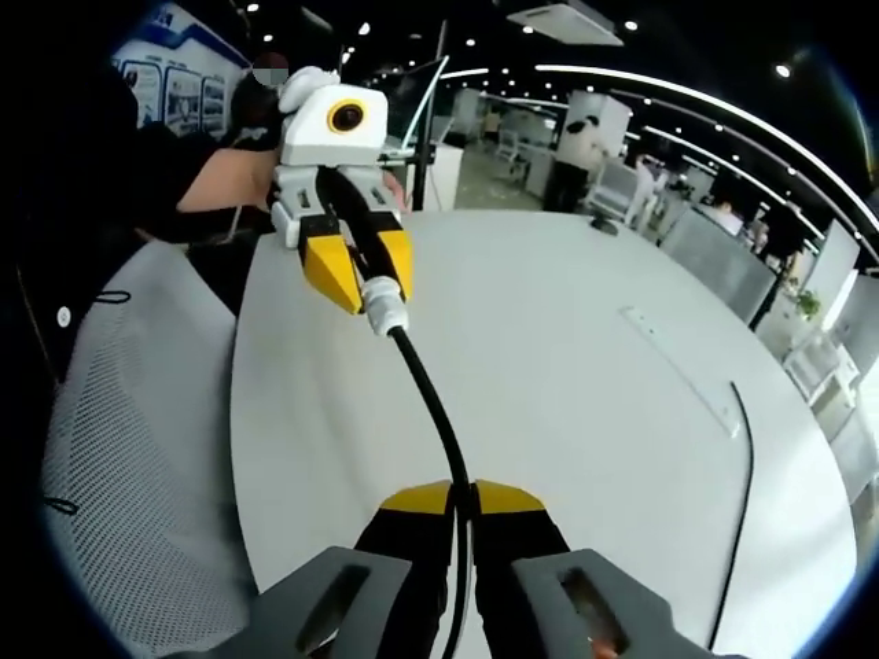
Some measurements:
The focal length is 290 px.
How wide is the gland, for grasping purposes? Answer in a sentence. It's about 0.8 inches across.
